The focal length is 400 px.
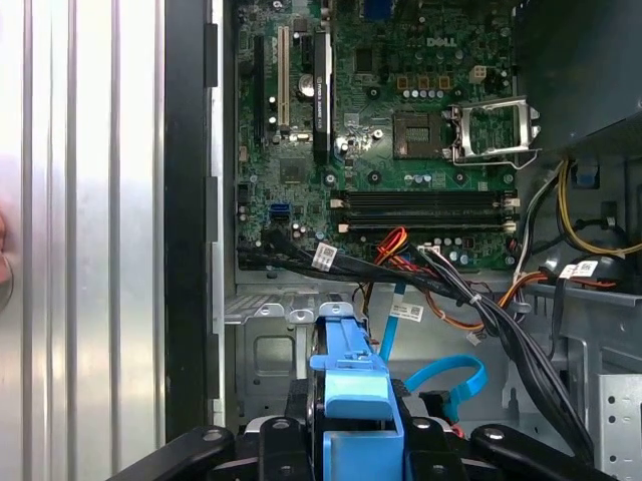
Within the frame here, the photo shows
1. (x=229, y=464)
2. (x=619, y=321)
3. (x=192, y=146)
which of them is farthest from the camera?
(x=619, y=321)

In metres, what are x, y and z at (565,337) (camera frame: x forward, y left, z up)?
(0.287, -0.180, -0.067)

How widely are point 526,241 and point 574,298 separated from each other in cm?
8.4

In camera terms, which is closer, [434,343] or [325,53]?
[325,53]

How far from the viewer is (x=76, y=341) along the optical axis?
1.179 ft

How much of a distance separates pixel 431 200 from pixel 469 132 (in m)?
0.072

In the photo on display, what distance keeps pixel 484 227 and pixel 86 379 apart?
378 millimetres

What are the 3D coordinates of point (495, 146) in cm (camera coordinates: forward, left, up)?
(34.9, -15.6, 8.7)

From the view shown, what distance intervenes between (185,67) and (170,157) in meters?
0.044

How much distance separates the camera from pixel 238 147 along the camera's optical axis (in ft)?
1.136

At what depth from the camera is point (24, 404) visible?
358 millimetres

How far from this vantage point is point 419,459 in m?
0.091

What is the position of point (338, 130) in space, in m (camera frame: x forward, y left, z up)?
(0.349, -0.018, 0.100)

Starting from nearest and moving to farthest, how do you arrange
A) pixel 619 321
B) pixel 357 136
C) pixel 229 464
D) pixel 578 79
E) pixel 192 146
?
1. pixel 229 464
2. pixel 192 146
3. pixel 619 321
4. pixel 578 79
5. pixel 357 136

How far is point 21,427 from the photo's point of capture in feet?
1.172

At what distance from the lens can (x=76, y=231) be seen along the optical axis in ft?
1.182

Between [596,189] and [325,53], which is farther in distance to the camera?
[596,189]

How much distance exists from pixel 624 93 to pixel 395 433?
0.252m

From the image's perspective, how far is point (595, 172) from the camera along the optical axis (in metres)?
0.360

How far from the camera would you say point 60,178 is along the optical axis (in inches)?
14.17

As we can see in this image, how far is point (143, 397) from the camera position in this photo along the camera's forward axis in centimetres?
36.1

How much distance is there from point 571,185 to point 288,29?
0.947 ft
